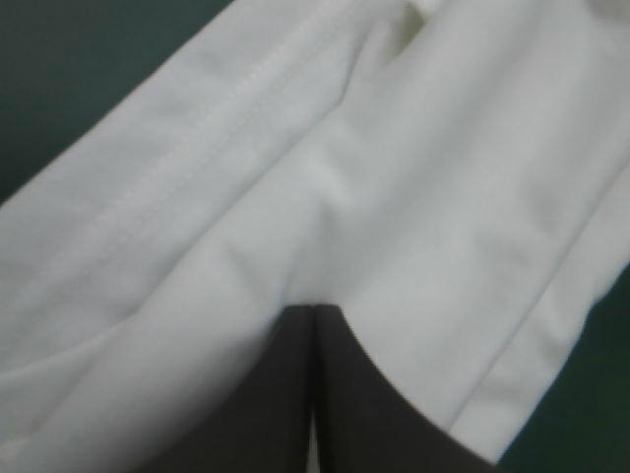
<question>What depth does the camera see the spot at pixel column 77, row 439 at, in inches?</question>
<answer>About 3.8 in from the camera.</answer>
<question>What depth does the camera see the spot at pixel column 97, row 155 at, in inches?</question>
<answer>About 3.9 in from the camera.</answer>
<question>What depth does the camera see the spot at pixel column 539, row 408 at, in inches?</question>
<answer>About 6.1 in from the camera.</answer>
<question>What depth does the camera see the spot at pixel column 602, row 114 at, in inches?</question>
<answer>About 6.0 in from the camera.</answer>
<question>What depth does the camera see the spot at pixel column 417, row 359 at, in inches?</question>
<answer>About 5.0 in from the camera.</answer>
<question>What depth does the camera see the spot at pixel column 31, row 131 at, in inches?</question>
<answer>About 3.7 in from the camera.</answer>
